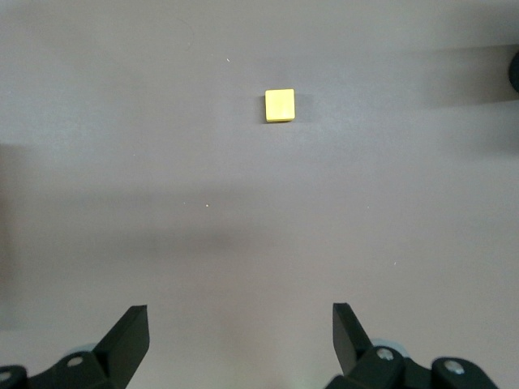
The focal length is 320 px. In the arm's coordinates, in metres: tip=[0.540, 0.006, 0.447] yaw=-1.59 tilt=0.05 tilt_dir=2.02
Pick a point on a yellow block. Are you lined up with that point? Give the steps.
Yellow block: at (280, 100)
Spot straight below the gripper: (263, 194)
Error right in the picture ≈ 0.033 m
Error up in the picture ≈ 0.170 m
Picture right, in the arm's axes = (cos(yaw), sin(yaw)) = (cos(-1.59), sin(-1.59)) = (-0.019, -1.000)
Picture up, in the arm's axes = (-sin(yaw), cos(yaw)) = (1.000, -0.019)
Move = error right × picture right + error up × picture up = 0.033 × (-0.019, -1.000) + 0.170 × (1.000, -0.019) = (0.169, -0.036) m
Target = tip + move = (0.540, 0.006) + (0.169, -0.036) = (0.709, -0.030) m
Length of the move = √(0.169² + (-0.036)²) = 0.173 m
Lined up (within 0.02 m)? 0.173 ≥ 0.02, so no
